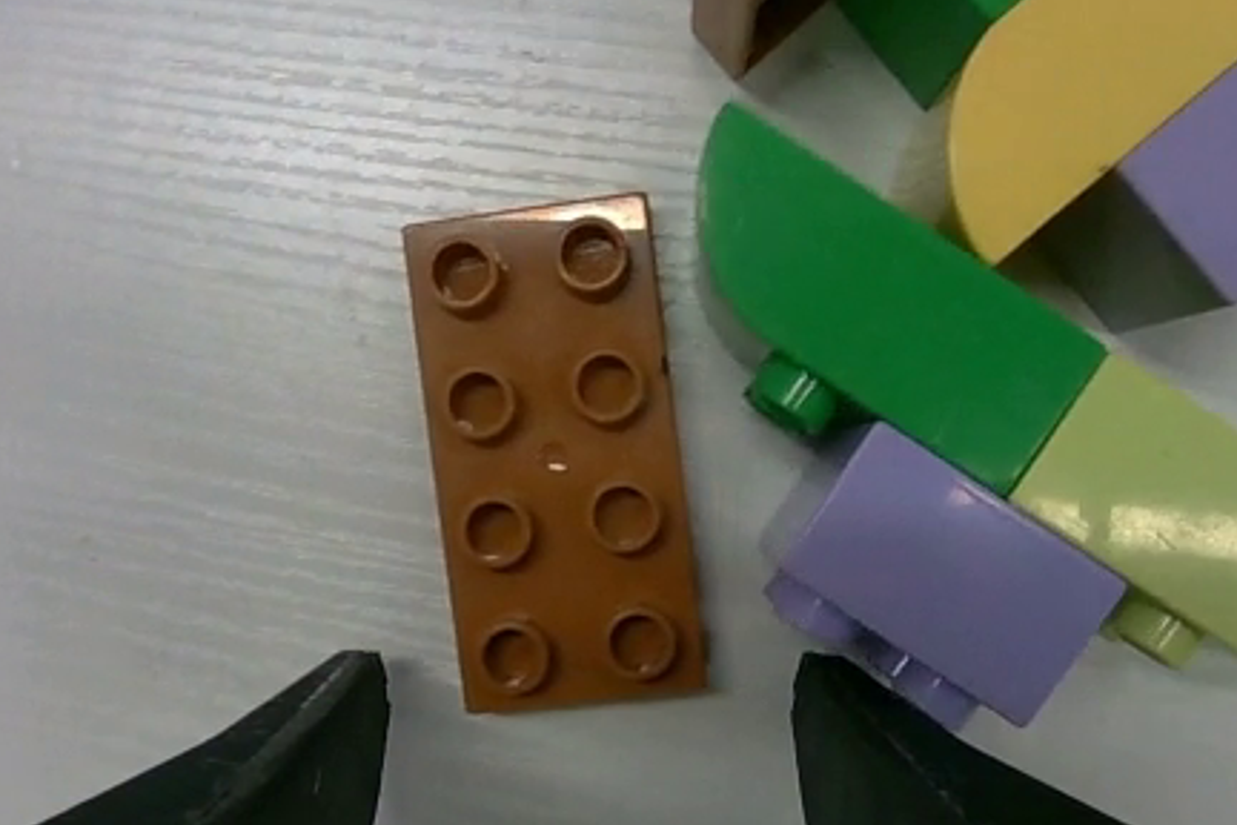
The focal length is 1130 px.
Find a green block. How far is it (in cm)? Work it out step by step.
Position in the image: (886, 325)
Edges: (699, 227), (1040, 443)
Apparent size = sqrt((1040 - 699)**2 + (443 - 227)**2) = 404 px
Real size ~ 4.1 cm
Depth = focal length * real size / apparent size = 1130 * 4.1 / 404 = 11.5 cm
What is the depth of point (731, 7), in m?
0.126
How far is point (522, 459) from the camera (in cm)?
14.1
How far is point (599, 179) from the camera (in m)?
0.146
